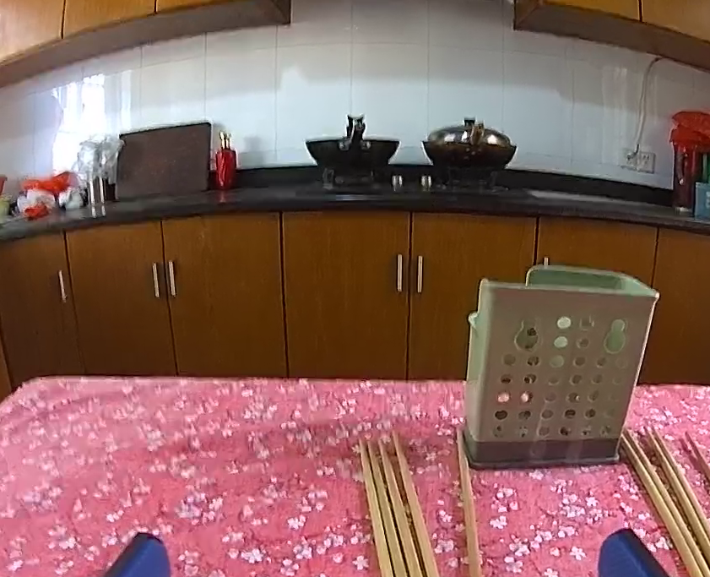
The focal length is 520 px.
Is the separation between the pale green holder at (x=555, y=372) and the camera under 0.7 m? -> Yes.
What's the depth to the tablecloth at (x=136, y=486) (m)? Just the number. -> 0.33
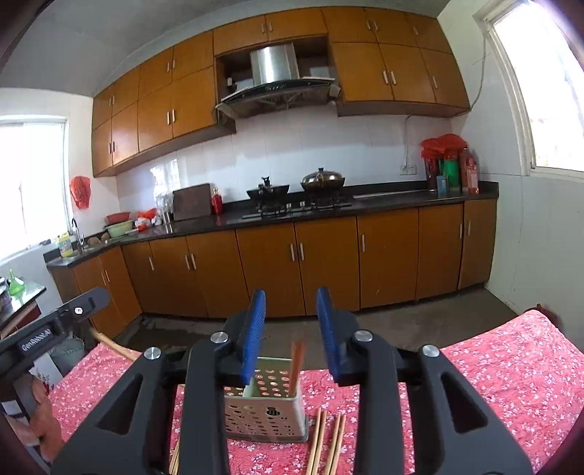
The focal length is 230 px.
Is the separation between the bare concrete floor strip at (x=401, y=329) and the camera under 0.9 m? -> No.
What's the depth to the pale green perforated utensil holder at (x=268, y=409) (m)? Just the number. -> 0.19
